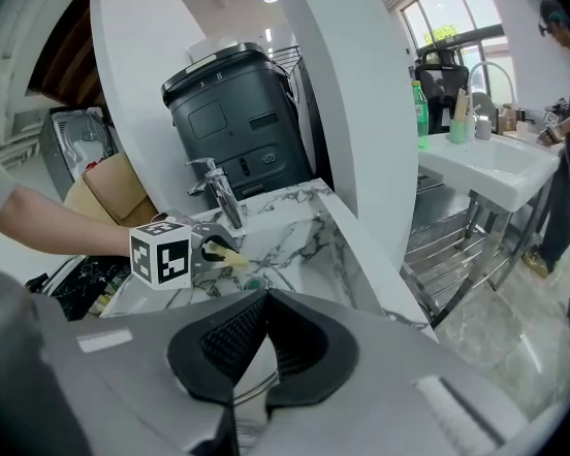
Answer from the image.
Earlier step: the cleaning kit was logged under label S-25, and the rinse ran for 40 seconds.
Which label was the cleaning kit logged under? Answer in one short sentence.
The cleaning kit was logged under label S-25.

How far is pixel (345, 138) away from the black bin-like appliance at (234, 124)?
44.8 cm

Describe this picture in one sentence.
A wide-angle view from a gripper shows an arm reaching over a basin with another gripper, a large dark bin-like object behind it, and a second sink and a person off to the right.

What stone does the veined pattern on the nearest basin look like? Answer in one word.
Marble

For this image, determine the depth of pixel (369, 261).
15.1 cm

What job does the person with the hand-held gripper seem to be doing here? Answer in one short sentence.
They seem to be cleaning the sink with something yellowish held in a gripper.

